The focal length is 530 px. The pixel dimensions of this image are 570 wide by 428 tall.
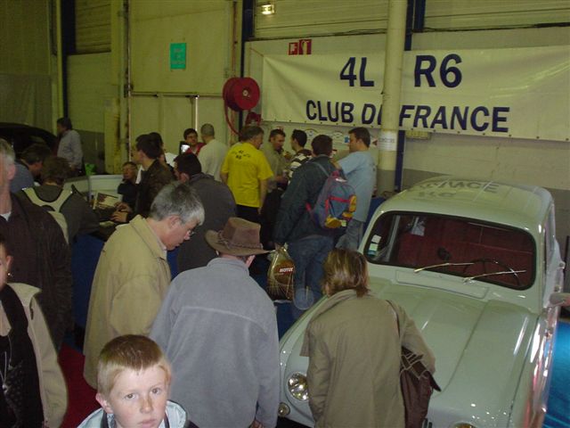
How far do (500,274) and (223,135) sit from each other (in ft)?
25.2

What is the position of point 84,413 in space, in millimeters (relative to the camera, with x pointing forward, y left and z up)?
(3898, 1472, -1459)

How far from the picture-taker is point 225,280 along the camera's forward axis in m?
2.31

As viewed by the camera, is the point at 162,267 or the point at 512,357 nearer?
the point at 162,267

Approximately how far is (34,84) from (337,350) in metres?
15.4

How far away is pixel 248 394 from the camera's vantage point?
7.79 feet

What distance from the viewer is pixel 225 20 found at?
10.4 meters

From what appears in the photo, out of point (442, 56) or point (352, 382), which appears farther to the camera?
point (442, 56)

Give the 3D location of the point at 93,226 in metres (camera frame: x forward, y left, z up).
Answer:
(4.32, 1.56, -0.10)

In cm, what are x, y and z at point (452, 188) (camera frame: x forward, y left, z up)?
(462, -146, 22)

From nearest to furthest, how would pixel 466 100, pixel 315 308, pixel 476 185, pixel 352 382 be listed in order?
pixel 352 382 → pixel 315 308 → pixel 476 185 → pixel 466 100

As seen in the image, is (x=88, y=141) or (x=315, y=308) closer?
(x=315, y=308)

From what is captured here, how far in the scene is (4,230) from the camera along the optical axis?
9.30 feet

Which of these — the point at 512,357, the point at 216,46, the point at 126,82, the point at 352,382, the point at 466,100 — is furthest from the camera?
the point at 126,82

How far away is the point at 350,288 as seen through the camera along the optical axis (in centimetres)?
259

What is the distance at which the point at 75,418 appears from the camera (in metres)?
3.82

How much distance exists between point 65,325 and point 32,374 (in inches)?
49.7

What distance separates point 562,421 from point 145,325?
10.7 ft

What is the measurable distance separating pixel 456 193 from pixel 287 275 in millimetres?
1778

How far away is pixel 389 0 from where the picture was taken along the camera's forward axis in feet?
24.0

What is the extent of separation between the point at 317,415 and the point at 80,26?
1479cm

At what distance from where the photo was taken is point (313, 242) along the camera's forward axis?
16.9 ft

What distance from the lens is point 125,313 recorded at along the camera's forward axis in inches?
100
